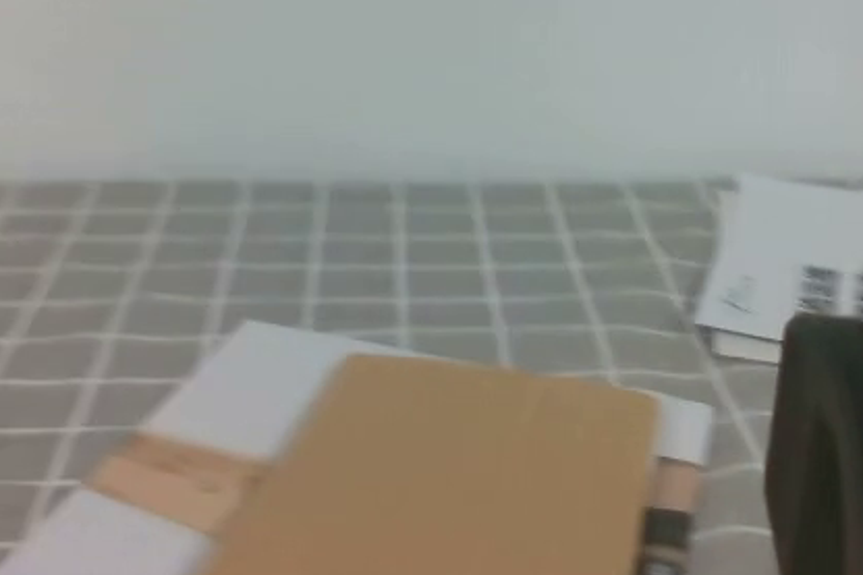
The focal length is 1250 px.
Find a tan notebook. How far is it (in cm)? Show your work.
Pixel: (447, 493)
Opposite edges: (258, 489), (646, 489)
Span in pixels = 646 − 258 = 388 px
Actual span ≈ 14.8 cm
Distance from the camera = focal length × actual span ÷ span in pixels = 1250 × 14.8 ÷ 388 = 47.7 cm
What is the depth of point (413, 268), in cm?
68.6
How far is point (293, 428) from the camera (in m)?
0.535
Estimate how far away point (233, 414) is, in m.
0.549
